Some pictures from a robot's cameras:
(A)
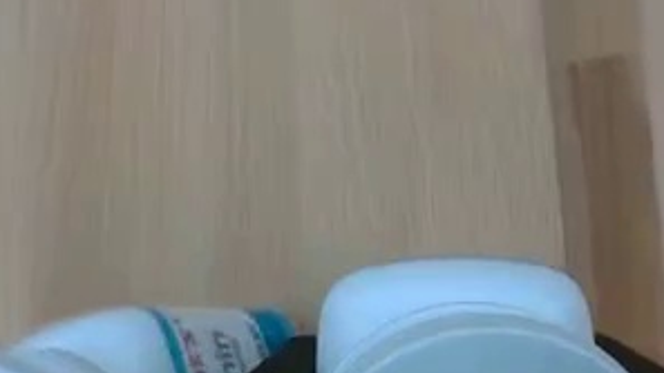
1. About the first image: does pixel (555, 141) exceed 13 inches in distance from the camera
No.
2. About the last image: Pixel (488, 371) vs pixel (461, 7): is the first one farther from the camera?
No.
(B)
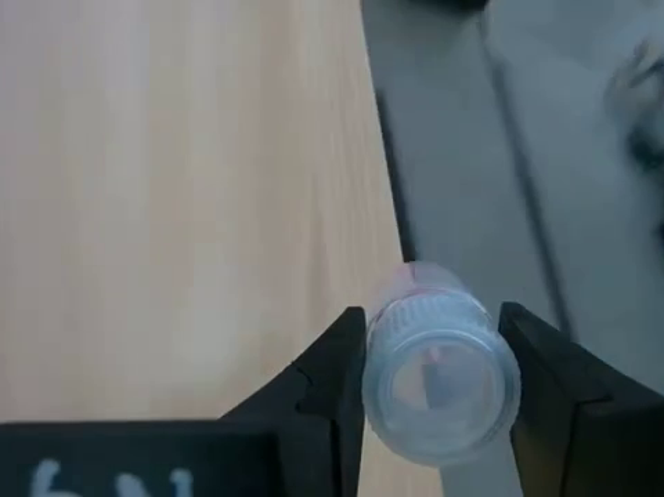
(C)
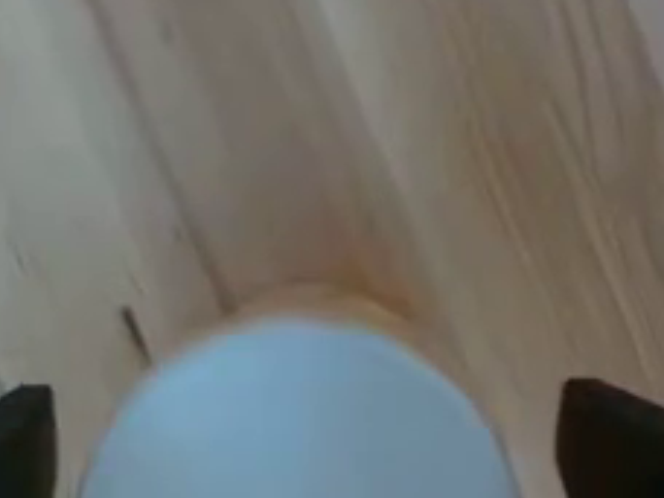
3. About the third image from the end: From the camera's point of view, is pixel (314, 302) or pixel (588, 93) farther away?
I'd go with pixel (588, 93).
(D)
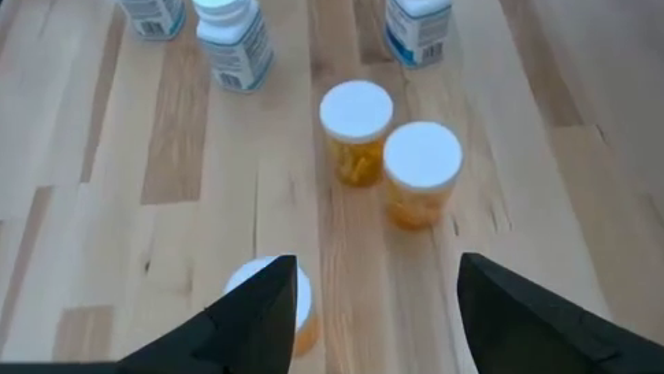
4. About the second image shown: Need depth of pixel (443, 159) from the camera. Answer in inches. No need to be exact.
58 inches from the camera.
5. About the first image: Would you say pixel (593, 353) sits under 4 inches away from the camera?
Yes.
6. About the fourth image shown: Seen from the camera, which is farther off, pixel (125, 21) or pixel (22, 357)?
Pixel (125, 21), it's more distant.
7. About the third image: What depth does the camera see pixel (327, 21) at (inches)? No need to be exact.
About 6 inches.
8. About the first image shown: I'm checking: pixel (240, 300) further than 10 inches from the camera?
No.
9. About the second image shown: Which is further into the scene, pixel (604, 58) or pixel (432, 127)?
Pixel (604, 58), I'd say.
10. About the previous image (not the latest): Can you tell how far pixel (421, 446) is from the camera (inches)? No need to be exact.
It's 4 inches away.
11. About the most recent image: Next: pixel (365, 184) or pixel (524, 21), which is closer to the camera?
Pixel (365, 184) is in front.
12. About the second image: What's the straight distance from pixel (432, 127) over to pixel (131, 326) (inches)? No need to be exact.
57 inches
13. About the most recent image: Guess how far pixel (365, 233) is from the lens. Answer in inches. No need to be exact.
Estimated at 12 inches.
